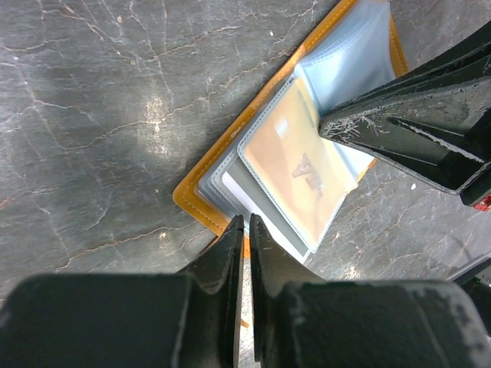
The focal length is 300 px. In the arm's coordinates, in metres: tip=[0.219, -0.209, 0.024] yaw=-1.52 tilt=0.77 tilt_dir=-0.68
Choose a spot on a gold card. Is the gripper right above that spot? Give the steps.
Gold card: pixel (301, 170)
Spot straight below the gripper: (228, 212)
Error right in the picture ≈ 0.039 m
Error up in the picture ≈ 0.020 m
Picture right, in the arm's axes = (cos(yaw), sin(yaw)) = (cos(-1.52), sin(-1.52)) = (0.051, -0.999)
Picture up, in the arm's axes = (-sin(yaw), cos(yaw)) = (0.999, 0.051)
Move = error right × picture right + error up × picture up = 0.039 × (0.051, -0.999) + 0.020 × (0.999, 0.051) = (0.022, -0.038) m
New position = tip + move = (0.219, -0.209) + (0.022, -0.038) = (0.241, -0.247) m
Distance to move = √(0.022² + (-0.038)²) = 0.044 m
Lined up (within 0.02 m)? 0.044 ≥ 0.02, so no
